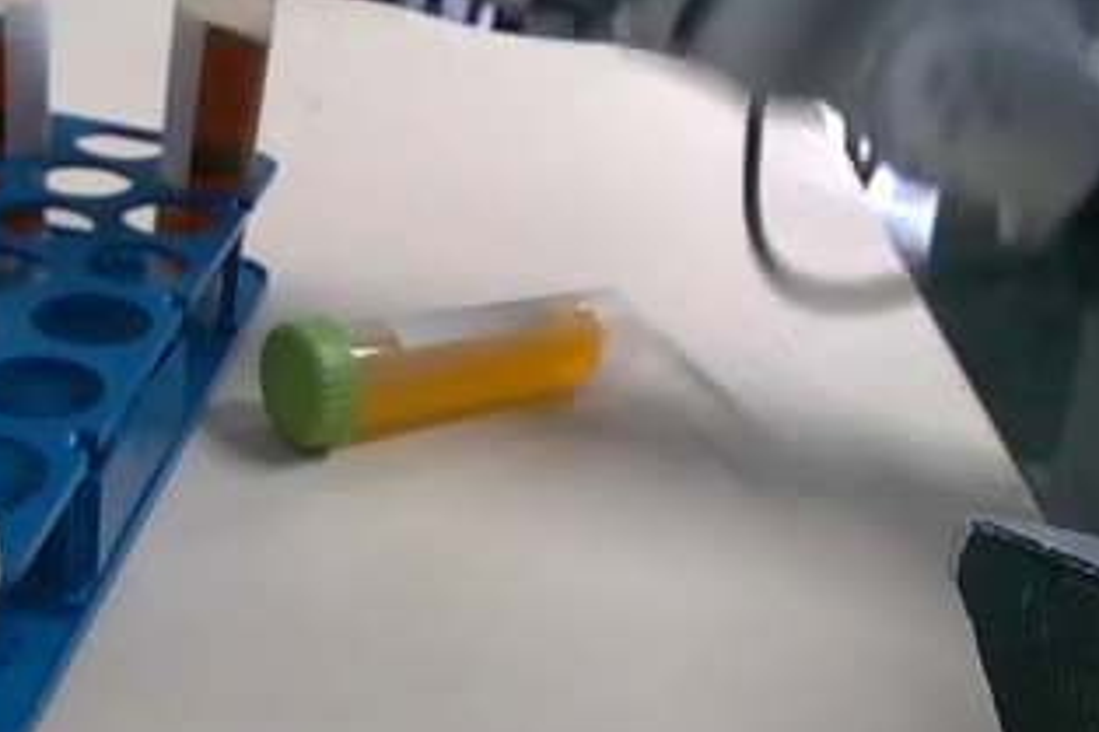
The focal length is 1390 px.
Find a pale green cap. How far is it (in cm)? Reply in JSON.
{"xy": [306, 369], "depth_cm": 35.5}
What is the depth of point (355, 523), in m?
0.34
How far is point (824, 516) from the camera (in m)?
0.37
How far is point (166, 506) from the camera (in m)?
0.34
